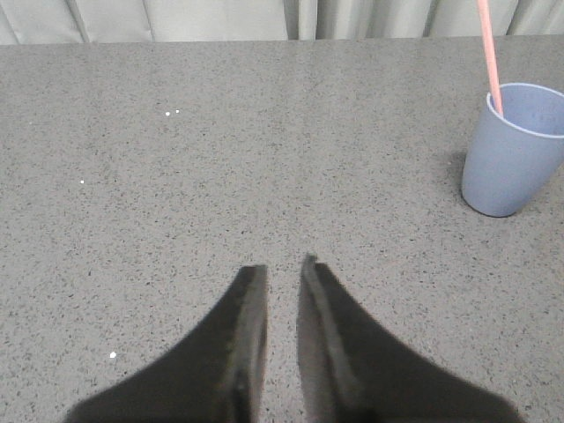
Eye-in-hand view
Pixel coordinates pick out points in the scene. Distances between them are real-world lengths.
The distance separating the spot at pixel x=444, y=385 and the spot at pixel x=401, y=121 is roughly 47.9 centimetres.
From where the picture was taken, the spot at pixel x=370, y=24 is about 68.7 centimetres away.
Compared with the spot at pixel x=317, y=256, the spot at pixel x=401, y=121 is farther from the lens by 14.8 centimetres.
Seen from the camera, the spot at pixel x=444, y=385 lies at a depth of 6.5 centimetres.
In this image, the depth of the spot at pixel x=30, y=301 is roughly 32.9 centimetres.
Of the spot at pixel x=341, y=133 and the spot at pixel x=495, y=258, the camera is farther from the spot at pixel x=341, y=133.
